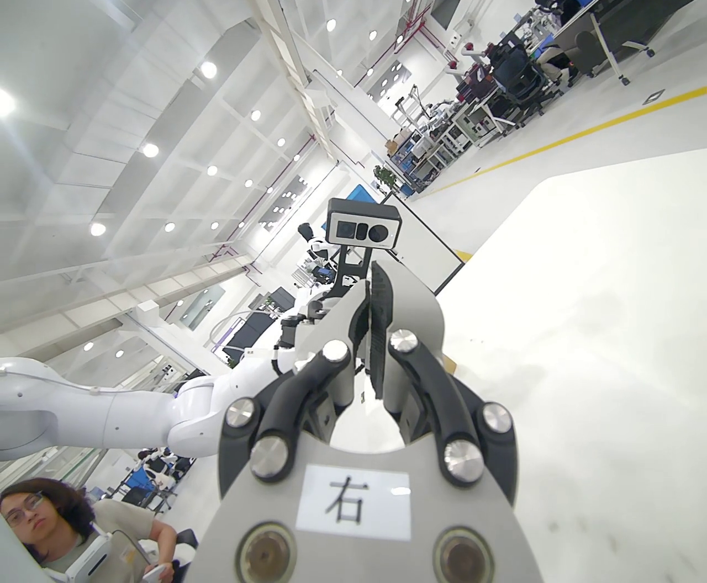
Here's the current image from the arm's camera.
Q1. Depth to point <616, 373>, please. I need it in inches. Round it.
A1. 8 inches

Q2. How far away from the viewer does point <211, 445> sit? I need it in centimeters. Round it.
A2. 41 centimeters

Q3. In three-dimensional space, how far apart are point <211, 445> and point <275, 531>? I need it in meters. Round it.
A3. 0.47 meters

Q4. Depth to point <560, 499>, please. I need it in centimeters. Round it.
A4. 18 centimeters

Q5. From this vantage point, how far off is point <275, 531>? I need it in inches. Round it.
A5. 2 inches

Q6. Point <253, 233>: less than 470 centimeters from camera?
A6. No

